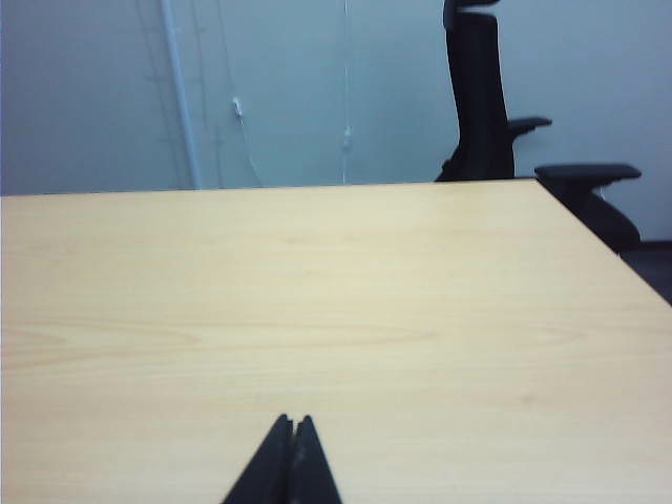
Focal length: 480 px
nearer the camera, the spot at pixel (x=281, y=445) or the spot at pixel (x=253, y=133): the spot at pixel (x=281, y=445)
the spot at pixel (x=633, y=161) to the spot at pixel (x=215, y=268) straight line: 76.4 inches
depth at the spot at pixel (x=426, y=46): 69.0 inches
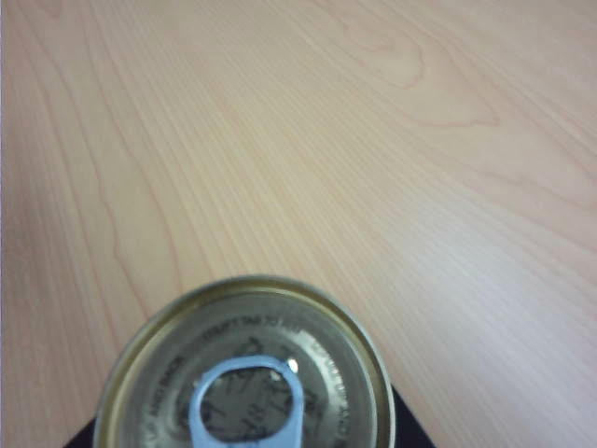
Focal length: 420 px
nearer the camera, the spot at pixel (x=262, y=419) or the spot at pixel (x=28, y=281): the spot at pixel (x=262, y=419)
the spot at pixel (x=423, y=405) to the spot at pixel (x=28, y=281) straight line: 7.5 inches
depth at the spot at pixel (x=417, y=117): 10.0 inches
